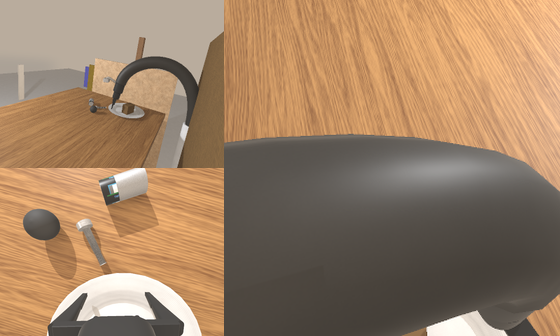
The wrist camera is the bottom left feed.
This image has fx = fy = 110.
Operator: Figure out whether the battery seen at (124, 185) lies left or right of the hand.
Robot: Should be right.
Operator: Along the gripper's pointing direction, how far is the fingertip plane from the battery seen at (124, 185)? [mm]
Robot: It's 10 mm.
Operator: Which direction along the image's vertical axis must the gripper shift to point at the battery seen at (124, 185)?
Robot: Up, in the image.
